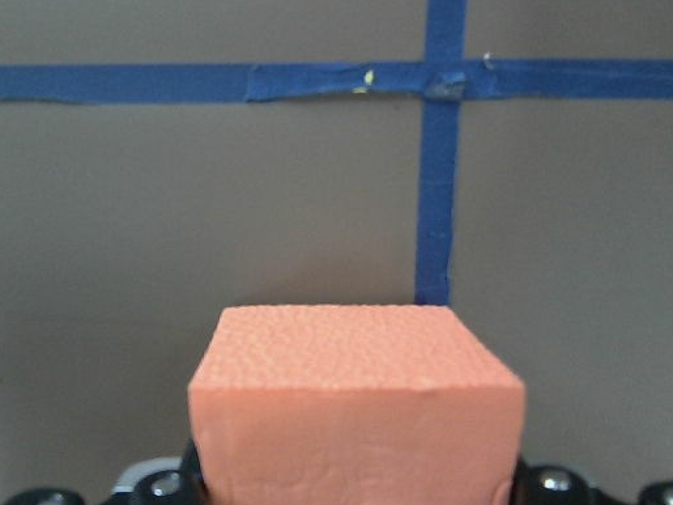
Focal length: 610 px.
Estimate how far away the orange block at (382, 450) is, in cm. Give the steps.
Physical size ~ 5.8 cm
Opposite edges: (199, 450), (518, 450)
Apparent size = 518 - 199 = 319 px
Depth = focal length * physical size / apparent size = 610 * 5.8 / 319 = 11.1 cm
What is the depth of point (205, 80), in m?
0.157
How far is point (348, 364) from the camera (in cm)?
12.2
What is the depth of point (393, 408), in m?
0.110
